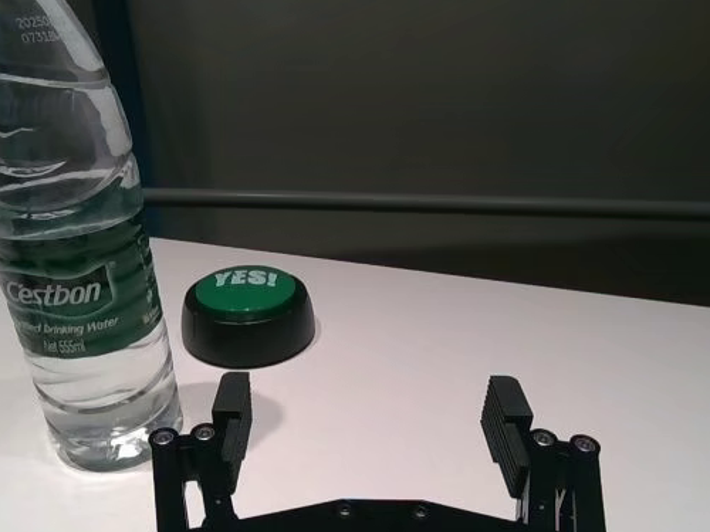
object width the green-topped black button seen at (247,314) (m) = 0.082
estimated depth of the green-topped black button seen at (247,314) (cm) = 33.9
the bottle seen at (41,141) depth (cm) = 19.0
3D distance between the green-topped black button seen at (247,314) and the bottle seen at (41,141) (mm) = 167
